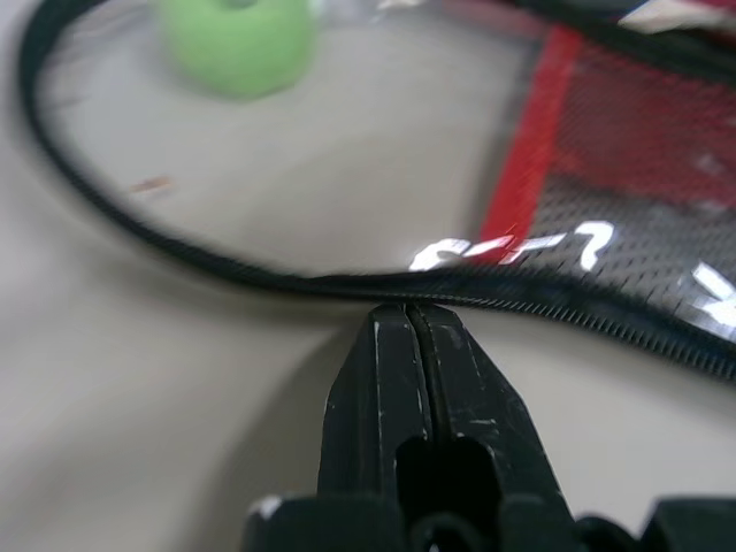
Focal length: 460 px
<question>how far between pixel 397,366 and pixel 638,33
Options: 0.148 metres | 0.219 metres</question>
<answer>0.148 metres</answer>
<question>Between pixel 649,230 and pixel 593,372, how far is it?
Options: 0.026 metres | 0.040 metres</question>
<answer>0.040 metres</answer>
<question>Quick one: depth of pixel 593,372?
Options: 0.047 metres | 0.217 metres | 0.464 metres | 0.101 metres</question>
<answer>0.101 metres</answer>
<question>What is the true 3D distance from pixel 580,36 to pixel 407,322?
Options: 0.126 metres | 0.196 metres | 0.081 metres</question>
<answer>0.126 metres</answer>
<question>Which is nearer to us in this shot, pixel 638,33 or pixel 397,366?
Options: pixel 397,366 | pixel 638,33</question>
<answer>pixel 397,366</answer>
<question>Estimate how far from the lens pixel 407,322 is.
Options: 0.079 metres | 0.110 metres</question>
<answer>0.079 metres</answer>
